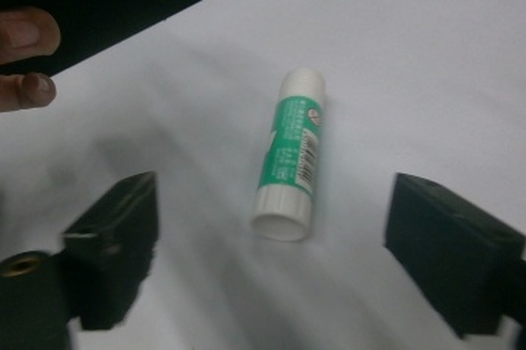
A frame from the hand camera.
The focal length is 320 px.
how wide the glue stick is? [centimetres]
About 2.4 centimetres, judging by the image.
